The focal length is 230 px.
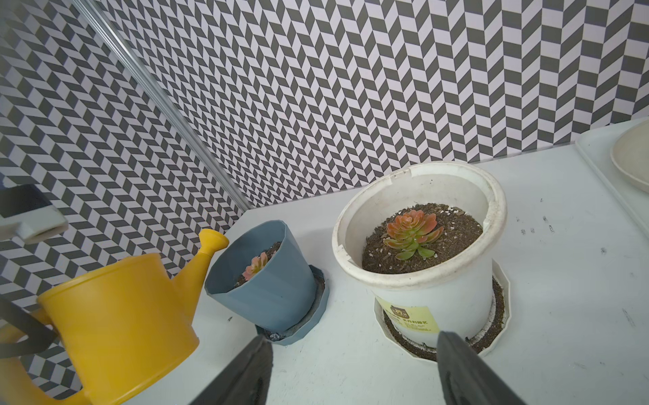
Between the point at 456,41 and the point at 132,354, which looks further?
the point at 456,41

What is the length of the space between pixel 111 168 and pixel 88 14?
0.364 m

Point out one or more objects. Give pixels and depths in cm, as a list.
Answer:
- orange-green succulent [412,233]: 24.2 cm

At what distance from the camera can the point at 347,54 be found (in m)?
0.444

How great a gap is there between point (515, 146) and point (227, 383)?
555 millimetres

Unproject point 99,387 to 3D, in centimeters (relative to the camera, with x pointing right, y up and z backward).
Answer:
(-23.2, -15.9, -22.0)

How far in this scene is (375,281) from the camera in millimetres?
185

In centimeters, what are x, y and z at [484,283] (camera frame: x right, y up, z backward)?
(13.1, -6.1, -20.4)

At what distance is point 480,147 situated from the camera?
0.464 metres

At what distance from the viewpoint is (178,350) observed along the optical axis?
252mm

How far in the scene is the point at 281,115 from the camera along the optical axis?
0.581 m

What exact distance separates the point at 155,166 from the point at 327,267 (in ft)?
2.096

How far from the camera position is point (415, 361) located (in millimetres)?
258

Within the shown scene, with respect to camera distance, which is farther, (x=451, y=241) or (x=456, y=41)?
(x=456, y=41)

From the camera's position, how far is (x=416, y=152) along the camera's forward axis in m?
0.515

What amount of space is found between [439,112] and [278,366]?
0.501 metres

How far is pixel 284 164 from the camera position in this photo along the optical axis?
26.87 inches
